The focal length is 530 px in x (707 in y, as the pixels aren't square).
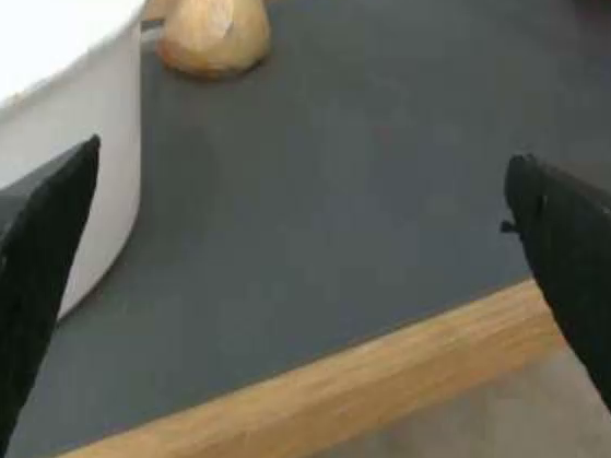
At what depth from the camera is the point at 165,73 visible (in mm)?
417

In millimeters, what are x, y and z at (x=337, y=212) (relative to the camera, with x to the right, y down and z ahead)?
(16, -7, 285)

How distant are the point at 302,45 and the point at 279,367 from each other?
0.935 feet

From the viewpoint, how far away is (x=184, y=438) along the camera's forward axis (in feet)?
0.643

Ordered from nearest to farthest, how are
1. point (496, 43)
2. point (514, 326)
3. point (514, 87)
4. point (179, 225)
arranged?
point (514, 326)
point (179, 225)
point (514, 87)
point (496, 43)

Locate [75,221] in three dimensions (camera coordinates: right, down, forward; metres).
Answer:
(-0.050, -0.001, 0.112)

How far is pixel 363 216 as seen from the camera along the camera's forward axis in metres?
0.281

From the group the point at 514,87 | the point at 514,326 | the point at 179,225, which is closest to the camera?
the point at 514,326

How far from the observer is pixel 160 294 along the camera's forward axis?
0.795ft

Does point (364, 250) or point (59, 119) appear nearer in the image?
point (59, 119)

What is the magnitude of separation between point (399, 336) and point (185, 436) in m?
0.091

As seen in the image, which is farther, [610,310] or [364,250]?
[364,250]

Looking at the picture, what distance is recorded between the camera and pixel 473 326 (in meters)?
0.232

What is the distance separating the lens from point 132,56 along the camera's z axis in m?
0.233

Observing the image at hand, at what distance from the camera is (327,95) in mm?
381

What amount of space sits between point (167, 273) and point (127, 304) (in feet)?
0.074

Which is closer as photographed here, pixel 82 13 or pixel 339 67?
pixel 82 13

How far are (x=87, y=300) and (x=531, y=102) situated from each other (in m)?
0.295

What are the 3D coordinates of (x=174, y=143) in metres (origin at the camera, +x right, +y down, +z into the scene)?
(-0.086, -0.042, 0.338)

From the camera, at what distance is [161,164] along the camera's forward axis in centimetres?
32.1

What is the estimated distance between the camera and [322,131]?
345 millimetres

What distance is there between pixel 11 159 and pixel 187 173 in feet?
0.462

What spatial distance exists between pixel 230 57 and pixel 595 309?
328mm
